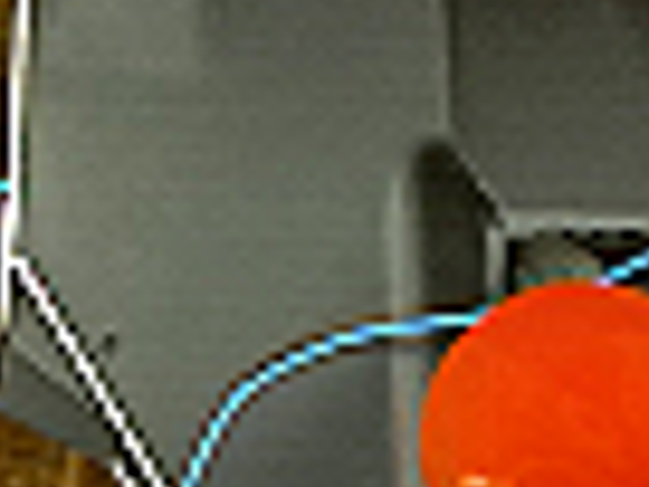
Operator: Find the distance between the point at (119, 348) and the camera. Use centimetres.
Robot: 40.6 cm.
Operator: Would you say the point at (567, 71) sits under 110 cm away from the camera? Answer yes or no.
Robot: Yes.
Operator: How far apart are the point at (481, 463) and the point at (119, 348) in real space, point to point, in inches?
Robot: 10.9 in.
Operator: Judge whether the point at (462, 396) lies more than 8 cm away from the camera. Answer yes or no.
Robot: Yes.
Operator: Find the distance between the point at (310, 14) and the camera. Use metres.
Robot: 0.447 m.
